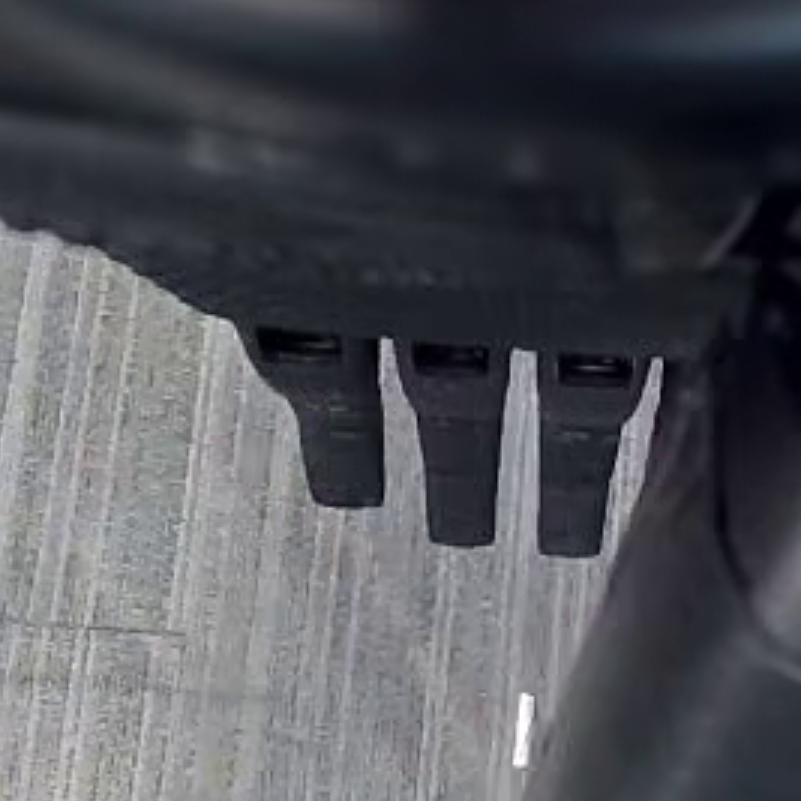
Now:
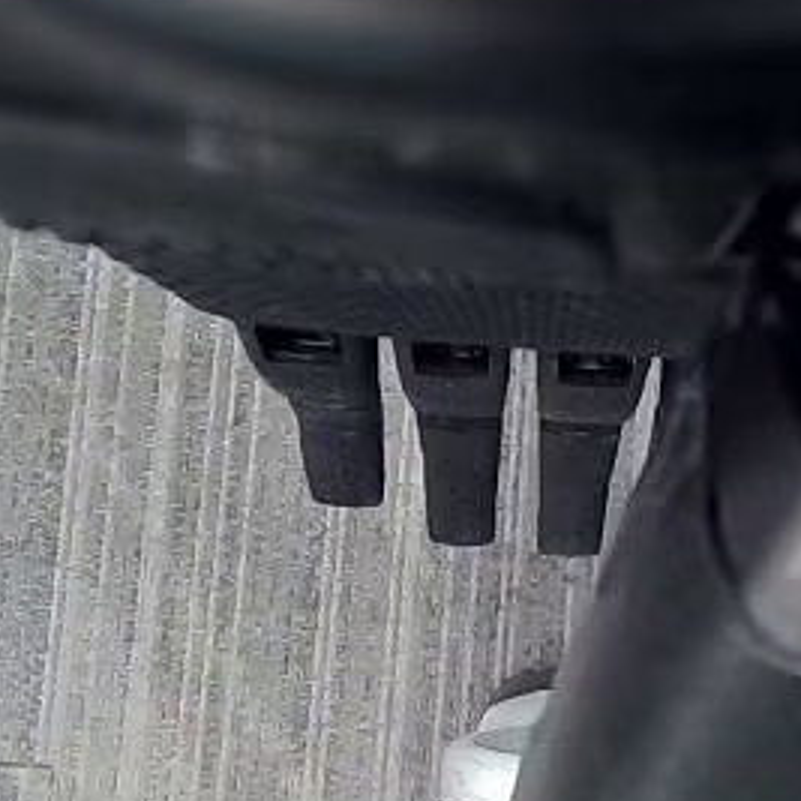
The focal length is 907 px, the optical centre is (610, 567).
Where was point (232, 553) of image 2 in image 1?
hidden
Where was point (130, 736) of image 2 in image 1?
[262, 608]
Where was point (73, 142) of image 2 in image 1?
on the gripper
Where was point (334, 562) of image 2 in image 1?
hidden
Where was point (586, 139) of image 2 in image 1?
on the gripper
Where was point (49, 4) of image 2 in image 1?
on the gripper
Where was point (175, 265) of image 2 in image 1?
on the gripper
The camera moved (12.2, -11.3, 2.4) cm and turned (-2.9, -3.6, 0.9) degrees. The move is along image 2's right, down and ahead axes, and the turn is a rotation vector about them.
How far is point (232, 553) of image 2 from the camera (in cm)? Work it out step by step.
Match in image 1: hidden, so can't triangulate
Depth: about 62.1 cm
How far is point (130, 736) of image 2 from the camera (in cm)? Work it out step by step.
Match in image 1: (262, 608)
Lens distortion: small
Without the rotation = (262, 608) rotated by (2.9, 3.6, -0.9) degrees = (327, 567)
Parallax in x = 327 - 130 = 197 px
Pixels from centre = 327 - 610 = -283 px
Depth = (focal length * move right - pixels from centre * move ahead) / parallax = (907 * 12.2 - (-283) * 2.4) / 197 = (11065.4 - (-679.2)) / 197 = 11744.6 / 197 = 59.6 cm
